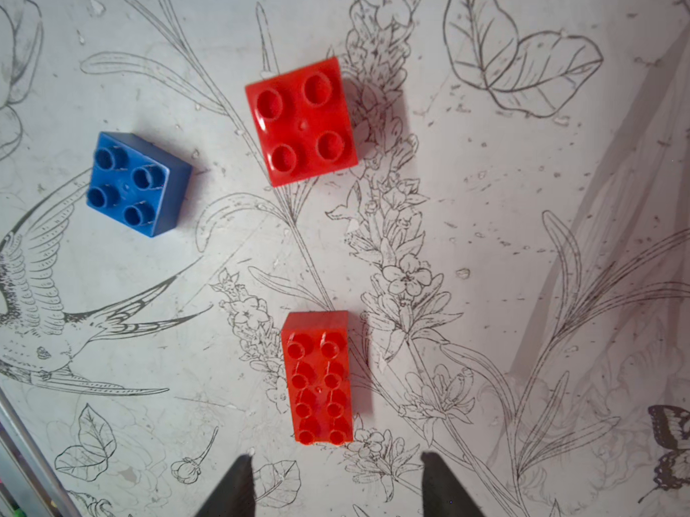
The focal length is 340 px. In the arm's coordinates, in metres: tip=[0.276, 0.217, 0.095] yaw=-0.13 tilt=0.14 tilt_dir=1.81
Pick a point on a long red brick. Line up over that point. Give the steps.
Long red brick: at (318, 377)
Going straight down, the gripper lands at: (346, 346)
Error right in the image ≈ -0.013 m
Error up in the image ≈ -0.018 m
Image right, in the arm's axes = (cos(yaw), sin(yaw)) = (cos(-0.13), sin(-0.13)) = (0.992, -0.130)
Image up, in the arm's axes = (-sin(yaw), cos(yaw)) = (0.130, 0.992)
Move = error right × image right + error up × image up = -0.013 × (0.992, -0.130) + (-0.018) × (0.130, 0.992) = (-0.015, -0.016) m
New position = tip + move = (0.276, 0.217) + (-0.015, -0.016) = (0.261, 0.201) m
Length of the move = √((-0.015)² + (-0.016)²) = 0.022 m
Lined up before moving (within 0.02 m)? 0.022 ≥ 0.02, so no
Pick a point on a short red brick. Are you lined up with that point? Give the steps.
Short red brick: at (301, 122)
Going straight down, the gripper lands at: (346, 346)
Error right in the image ≈ -0.016 m
Error up in the image ≈ 0.089 m
Image right, in the arm's axes = (cos(yaw), sin(yaw)) = (cos(-0.13), sin(-0.13)) = (0.992, -0.130)
Image up, in the arm's axes = (-sin(yaw), cos(yaw)) = (0.130, 0.992)
Move = error right × image right + error up × image up = -0.016 × (0.992, -0.130) + 0.089 × (0.130, 0.992) = (-0.004, 0.090) m
New position = tip + move = (0.276, 0.217) + (-0.004, 0.090) = (0.272, 0.307) m
Length of the move = √((-0.004)² + 0.090²) = 0.090 m
Lined up (within 0.02 m)? 0.090 ≥ 0.02, so no
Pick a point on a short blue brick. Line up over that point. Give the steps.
Short blue brick: at (136, 185)
Going straight down, the gripper lands at: (346, 346)
Error right in the image ≈ -0.088 m
Error up in the image ≈ 0.068 m
Image right, in the arm's axes = (cos(yaw), sin(yaw)) = (cos(-0.13), sin(-0.13)) = (0.992, -0.130)
Image up, in the arm's axes = (-sin(yaw), cos(yaw)) = (0.130, 0.992)
Move = error right × image right + error up × image up = -0.088 × (0.992, -0.130) + 0.068 × (0.130, 0.992) = (-0.078, 0.079) m
New position = tip + move = (0.276, 0.217) + (-0.078, 0.079) = (0.198, 0.296) m
Length of the move = √((-0.078)² + 0.079²) = 0.111 m
Lined up before moving (within 0.02 m)? 0.111 ≥ 0.02, so no
